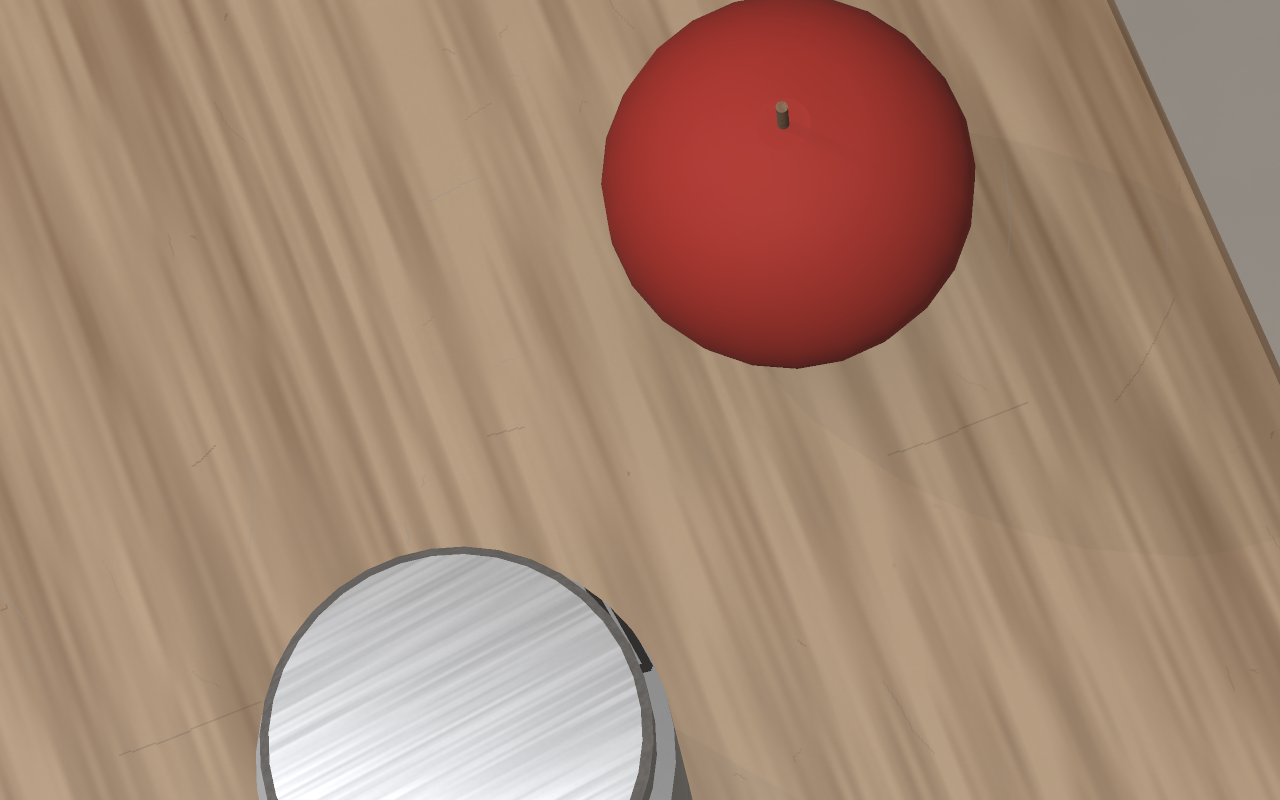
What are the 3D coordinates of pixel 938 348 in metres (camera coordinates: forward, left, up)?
(1.004, -0.066, 0.011)

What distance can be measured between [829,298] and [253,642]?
151mm

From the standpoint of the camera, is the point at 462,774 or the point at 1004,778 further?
the point at 1004,778

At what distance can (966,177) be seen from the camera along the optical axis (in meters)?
0.964

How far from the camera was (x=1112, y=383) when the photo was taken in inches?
39.33

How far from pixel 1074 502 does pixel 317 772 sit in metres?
0.206

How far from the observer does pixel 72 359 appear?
1015mm

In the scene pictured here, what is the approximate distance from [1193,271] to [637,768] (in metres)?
0.212

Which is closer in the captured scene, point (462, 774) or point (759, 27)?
point (462, 774)

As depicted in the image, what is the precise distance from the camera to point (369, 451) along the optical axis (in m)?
1.005

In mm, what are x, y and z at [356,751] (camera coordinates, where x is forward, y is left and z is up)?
(866, 54, -67)

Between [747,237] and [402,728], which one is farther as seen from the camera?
[747,237]

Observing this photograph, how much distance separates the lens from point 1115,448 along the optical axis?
39.17 inches

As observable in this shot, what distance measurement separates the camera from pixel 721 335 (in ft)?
3.154

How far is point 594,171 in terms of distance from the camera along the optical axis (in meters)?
1.020

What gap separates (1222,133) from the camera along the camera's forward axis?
1.867 m

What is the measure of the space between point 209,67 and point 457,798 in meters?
0.236

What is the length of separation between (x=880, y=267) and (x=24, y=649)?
20.8 centimetres

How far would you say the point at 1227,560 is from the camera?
38.83 inches

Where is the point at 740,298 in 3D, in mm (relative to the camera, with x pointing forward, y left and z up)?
(950, -21, 21)

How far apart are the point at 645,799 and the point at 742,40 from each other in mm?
175
